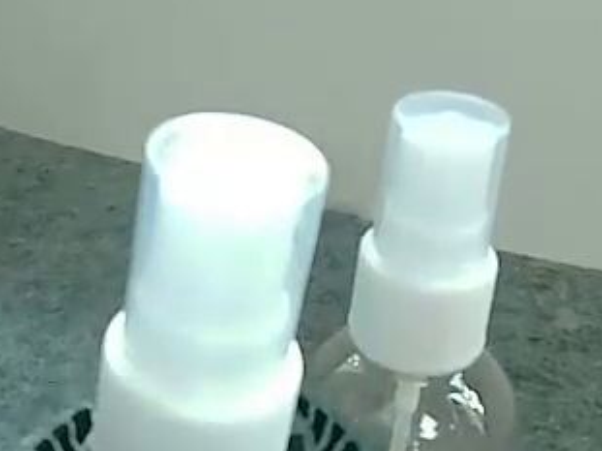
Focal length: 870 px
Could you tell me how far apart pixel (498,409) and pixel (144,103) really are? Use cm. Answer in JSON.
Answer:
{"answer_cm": 26.9}
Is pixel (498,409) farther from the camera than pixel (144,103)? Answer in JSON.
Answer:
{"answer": false}
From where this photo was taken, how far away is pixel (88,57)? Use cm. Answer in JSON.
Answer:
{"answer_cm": 38.6}
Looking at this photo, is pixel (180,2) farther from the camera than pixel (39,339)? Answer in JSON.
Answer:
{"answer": true}
